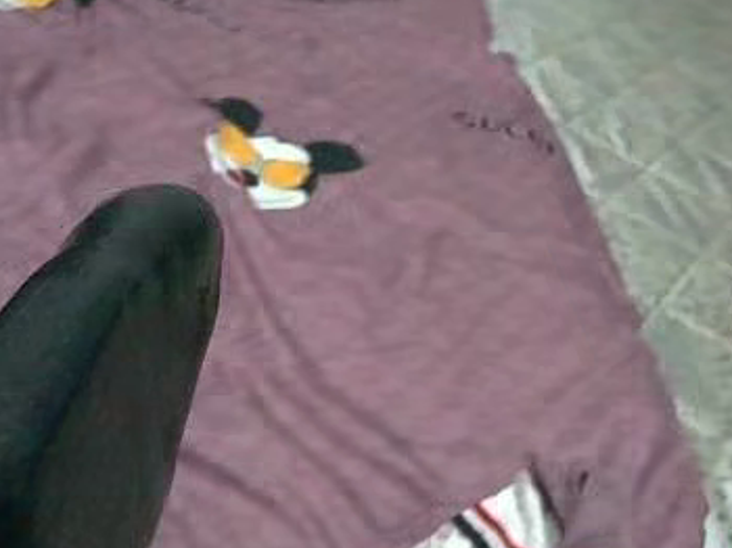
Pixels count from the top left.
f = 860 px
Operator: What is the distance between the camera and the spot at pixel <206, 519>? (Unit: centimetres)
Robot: That's 44.9 cm.
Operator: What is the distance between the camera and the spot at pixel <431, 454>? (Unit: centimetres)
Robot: That's 50.4 cm.
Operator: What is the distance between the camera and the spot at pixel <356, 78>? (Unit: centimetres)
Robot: That's 79.4 cm.
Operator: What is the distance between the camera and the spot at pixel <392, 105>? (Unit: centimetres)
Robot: That's 77.3 cm.
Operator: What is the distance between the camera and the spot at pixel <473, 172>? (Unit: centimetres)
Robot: That's 71.9 cm.
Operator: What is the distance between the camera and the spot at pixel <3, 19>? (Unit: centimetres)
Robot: That's 74.4 cm.
